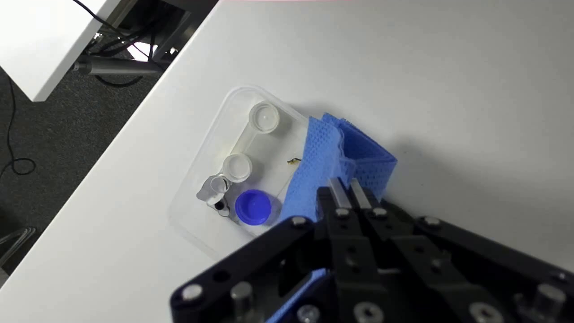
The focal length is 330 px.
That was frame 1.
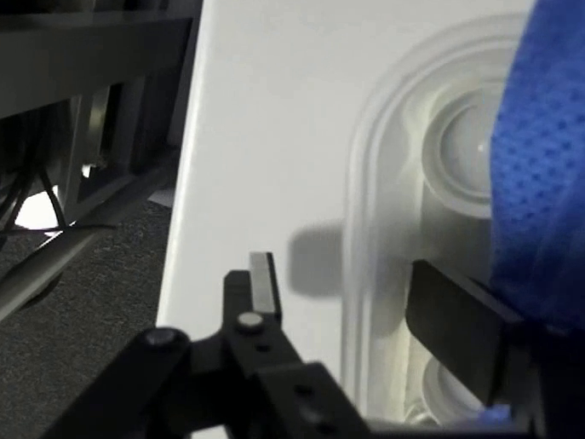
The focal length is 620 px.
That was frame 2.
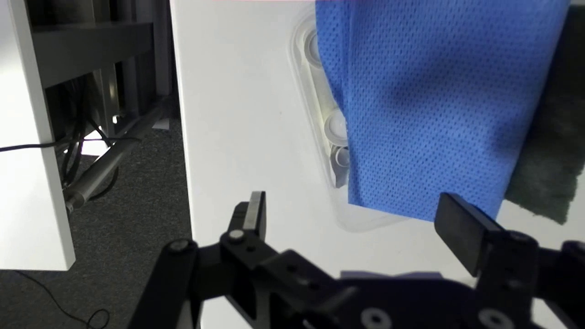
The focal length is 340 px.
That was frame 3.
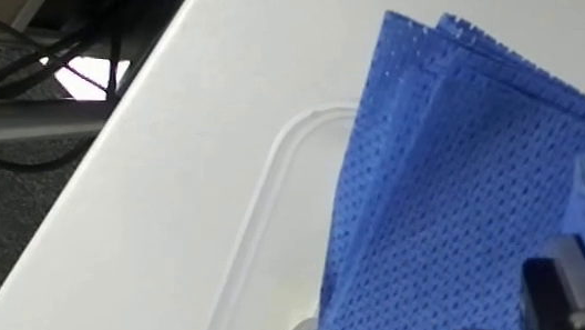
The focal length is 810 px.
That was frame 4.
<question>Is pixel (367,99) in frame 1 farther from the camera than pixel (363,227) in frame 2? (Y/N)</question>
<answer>Y.</answer>
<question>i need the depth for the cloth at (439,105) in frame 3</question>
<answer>About 211 mm.</answer>
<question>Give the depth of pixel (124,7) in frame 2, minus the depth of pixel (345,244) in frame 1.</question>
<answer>719 mm.</answer>
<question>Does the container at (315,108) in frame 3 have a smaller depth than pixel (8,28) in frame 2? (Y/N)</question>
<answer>Y.</answer>
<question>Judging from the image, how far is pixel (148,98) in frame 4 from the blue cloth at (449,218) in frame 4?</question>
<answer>About 149 mm.</answer>
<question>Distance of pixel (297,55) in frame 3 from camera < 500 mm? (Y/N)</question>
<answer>Y.</answer>
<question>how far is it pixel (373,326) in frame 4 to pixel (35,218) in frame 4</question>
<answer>About 1289 mm.</answer>
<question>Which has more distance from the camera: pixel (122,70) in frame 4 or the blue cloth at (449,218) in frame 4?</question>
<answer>Pixel (122,70) in frame 4.</answer>
